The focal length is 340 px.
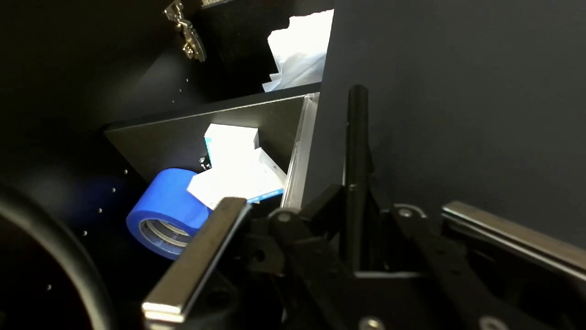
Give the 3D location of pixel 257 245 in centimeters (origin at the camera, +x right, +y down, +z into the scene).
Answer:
(-1.1, 2.5, 10.5)

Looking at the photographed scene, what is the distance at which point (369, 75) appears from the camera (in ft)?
0.858

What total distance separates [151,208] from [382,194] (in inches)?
12.86

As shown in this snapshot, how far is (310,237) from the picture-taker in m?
0.117

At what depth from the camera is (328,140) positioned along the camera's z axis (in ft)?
0.752

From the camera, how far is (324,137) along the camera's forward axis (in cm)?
23.2

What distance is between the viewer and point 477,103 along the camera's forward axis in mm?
208

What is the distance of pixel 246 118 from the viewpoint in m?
0.367

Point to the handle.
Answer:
(356, 141)

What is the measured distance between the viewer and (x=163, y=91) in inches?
21.37

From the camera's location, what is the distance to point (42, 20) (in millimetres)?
383

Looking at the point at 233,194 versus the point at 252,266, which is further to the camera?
the point at 233,194

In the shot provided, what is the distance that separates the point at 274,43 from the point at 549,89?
554 millimetres

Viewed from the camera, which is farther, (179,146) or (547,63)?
(179,146)

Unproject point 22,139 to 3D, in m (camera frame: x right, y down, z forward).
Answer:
(-0.274, -0.027, 0.340)

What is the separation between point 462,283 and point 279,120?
29.4 centimetres

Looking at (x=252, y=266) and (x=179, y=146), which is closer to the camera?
(x=252, y=266)

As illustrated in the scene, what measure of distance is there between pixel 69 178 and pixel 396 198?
0.362 m
